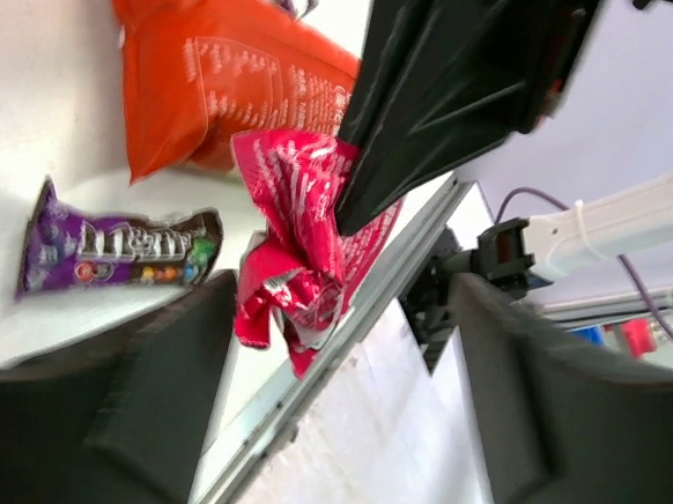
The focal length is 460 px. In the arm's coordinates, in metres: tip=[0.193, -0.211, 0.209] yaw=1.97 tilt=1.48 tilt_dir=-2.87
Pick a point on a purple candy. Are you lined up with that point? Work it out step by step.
Purple candy: at (73, 249)
Going straight down, the gripper lands at: (345, 282)
Offset right in the image ~ -0.034 m
Offset up in the image ~ 0.048 m
Image right, in the arm's axes = (cos(yaw), sin(yaw)) = (cos(1.97), sin(1.97)) = (-0.389, 0.921)
Image up, in the arm's axes = (-sin(yaw), cos(yaw)) = (-0.921, -0.389)
Move = offset right * image right + offset up * image up = -0.034 * (-0.389, 0.921) + 0.048 * (-0.921, -0.389) = (-0.031, -0.050) m
New position = tip + move = (0.193, -0.211) + (-0.031, -0.050) = (0.162, -0.261) m
Length of the move = sqrt((-0.031)**2 + (-0.050)**2) = 0.059 m
Lined up (within 0.02 m)? 0.059 >= 0.02, so no
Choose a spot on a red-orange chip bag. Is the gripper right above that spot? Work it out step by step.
Red-orange chip bag: at (220, 64)
Going straight down, the gripper lands at: (345, 282)
Offset right in the image ~ -0.012 m
Offset up in the image ~ 0.165 m
Image right, in the arm's axes = (cos(yaw), sin(yaw)) = (cos(1.97), sin(1.97)) = (-0.389, 0.921)
Image up, in the arm's axes = (-sin(yaw), cos(yaw)) = (-0.921, -0.389)
Move = offset right * image right + offset up * image up = -0.012 * (-0.389, 0.921) + 0.165 * (-0.921, -0.389) = (-0.147, -0.075) m
New position = tip + move = (0.193, -0.211) + (-0.147, -0.075) = (0.046, -0.286) m
Length of the move = sqrt((-0.147)**2 + (-0.075)**2) = 0.165 m
Lined up (within 0.02 m)? 0.165 >= 0.02, so no
